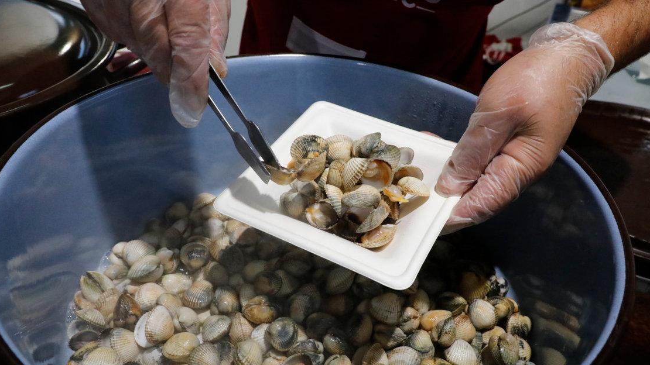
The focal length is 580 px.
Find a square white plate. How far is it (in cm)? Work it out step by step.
Location: (334, 247)
Edges: (235, 182), (448, 215)
Size in pixels = √((448 - 235)² + (215 - 182)²) = 216 px
Physical size ≈ 16.0 cm
Depth = focal length × physical size / size in pixels = 580 × 16.0 / 216 = 43.0 cm
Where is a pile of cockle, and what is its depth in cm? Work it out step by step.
Location: (349, 185)
Edges: (270, 174), (427, 195)
Size in pixels = √((427 - 270)² + (195 - 174)²) = 158 px
Physical size ≈ 12.1 cm
Depth = focal length × physical size / size in pixels = 580 × 12.1 / 158 = 44.4 cm
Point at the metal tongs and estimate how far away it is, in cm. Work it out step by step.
Location: (239, 136)
Edges: (210, 64), (269, 181)
Size in pixels = √((269 - 210)² + (181 - 64)²) = 131 px
Physical size ≈ 9.9 cm
Depth = focal length × physical size / size in pixels = 580 × 9.9 / 131 = 43.8 cm
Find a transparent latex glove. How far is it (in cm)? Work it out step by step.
Location: (523, 120)
Edges: (443, 231), (588, 31)
Size in pixels = √((588 - 443)² + (231 - 31)²) = 247 px
Physical size ≈ 19.1 cm
Depth = focal length × physical size / size in pixels = 580 × 19.1 / 247 = 44.9 cm
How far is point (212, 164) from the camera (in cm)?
58.8
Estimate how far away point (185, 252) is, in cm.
52.6
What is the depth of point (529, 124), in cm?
44.0
